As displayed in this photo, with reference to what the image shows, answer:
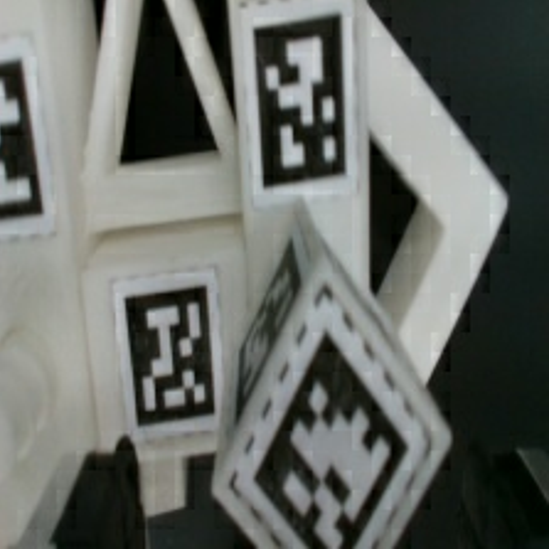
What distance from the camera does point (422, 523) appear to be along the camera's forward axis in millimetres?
228

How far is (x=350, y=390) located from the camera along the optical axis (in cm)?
6.8

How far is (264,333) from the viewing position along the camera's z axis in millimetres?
79

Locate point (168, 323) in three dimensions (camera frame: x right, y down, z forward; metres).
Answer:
(-0.026, 0.007, 0.097)

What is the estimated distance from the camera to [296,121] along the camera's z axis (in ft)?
0.295

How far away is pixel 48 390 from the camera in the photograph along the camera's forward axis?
9.5 centimetres

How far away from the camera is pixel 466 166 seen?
0.164 m

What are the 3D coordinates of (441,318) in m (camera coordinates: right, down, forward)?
(0.075, 0.011, 0.175)

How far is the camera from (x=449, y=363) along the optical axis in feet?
0.692

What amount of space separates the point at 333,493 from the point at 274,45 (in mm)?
55

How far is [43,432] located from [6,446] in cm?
1.9

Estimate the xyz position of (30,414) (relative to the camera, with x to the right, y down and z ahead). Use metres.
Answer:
(-0.055, 0.018, 0.088)

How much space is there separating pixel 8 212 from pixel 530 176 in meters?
0.218

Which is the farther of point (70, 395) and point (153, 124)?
point (153, 124)

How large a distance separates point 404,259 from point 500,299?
0.196 feet

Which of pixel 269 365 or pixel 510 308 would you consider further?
pixel 510 308

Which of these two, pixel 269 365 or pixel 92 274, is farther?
pixel 92 274

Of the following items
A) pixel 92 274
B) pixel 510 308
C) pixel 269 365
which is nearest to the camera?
pixel 269 365

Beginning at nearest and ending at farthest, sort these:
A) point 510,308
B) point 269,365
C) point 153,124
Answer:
1. point 269,365
2. point 153,124
3. point 510,308

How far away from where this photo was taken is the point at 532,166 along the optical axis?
19.4cm

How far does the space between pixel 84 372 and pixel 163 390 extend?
19 mm

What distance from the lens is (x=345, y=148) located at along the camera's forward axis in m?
0.091
